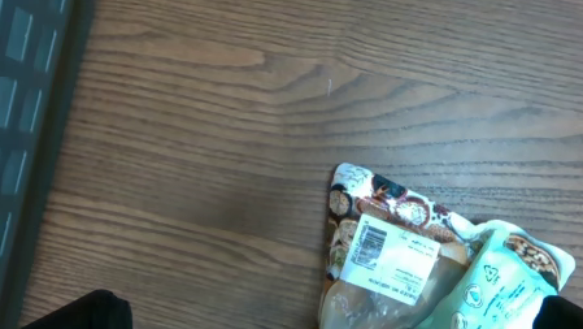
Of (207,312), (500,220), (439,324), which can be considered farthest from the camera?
(207,312)

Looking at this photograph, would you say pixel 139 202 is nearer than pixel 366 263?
No

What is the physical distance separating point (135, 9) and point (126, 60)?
0.037 meters

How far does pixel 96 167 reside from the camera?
0.300 m

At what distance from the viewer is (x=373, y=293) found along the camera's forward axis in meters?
0.236

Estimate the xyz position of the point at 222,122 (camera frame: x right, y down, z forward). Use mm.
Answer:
(-46, -28, 290)

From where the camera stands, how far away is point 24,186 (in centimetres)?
26.0

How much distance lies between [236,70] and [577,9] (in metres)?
0.232

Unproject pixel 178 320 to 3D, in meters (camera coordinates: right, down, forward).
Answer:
(-0.074, 0.103, 0.285)

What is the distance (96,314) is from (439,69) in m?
0.249

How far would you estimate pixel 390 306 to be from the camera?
23.5cm

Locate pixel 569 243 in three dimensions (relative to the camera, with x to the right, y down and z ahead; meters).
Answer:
(0.178, 0.051, 0.254)

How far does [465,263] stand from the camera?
0.773 feet

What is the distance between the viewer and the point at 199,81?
295 mm

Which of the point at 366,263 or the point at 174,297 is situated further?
the point at 174,297

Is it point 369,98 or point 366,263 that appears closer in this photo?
point 366,263

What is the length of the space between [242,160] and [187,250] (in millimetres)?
70

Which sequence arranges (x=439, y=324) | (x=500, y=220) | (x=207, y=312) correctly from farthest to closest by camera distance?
(x=207, y=312) > (x=500, y=220) > (x=439, y=324)

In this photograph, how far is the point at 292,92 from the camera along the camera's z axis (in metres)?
0.285

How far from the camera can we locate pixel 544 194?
0.847 feet

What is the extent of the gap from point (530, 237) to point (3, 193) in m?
0.300

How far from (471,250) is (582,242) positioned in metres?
0.082

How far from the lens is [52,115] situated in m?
0.300
